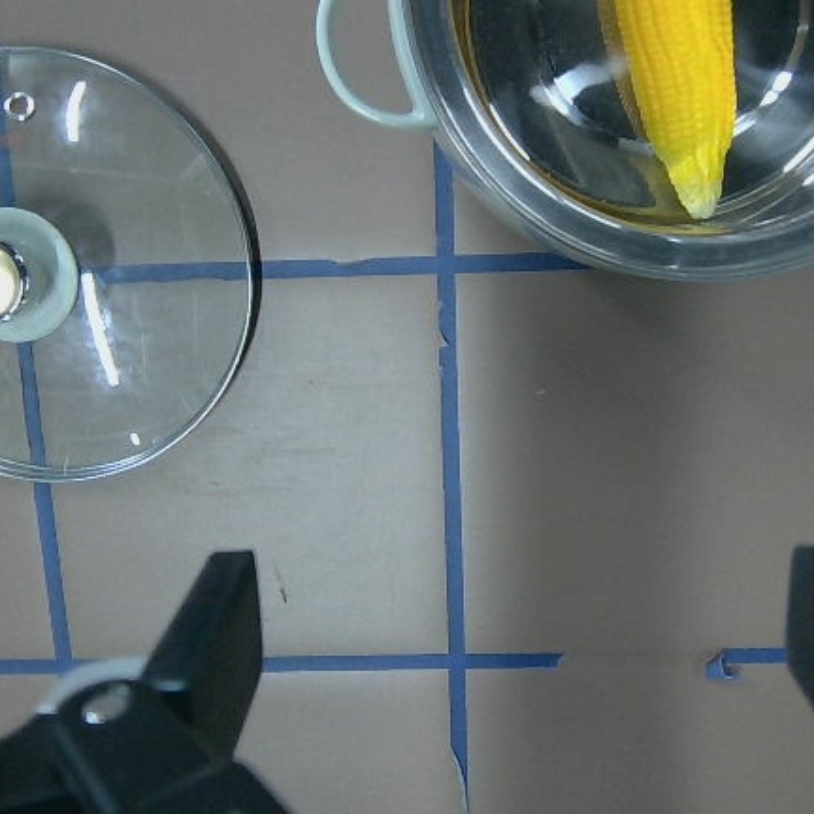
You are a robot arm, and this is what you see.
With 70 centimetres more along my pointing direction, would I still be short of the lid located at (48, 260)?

No

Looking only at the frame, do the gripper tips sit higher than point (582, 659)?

Yes

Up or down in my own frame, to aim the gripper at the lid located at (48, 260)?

up

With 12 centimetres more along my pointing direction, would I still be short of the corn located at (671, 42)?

Yes

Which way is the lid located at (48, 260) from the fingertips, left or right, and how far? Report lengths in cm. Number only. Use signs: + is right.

-23.1

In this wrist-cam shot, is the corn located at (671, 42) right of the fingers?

Yes

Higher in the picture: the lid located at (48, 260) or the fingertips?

The lid located at (48, 260)

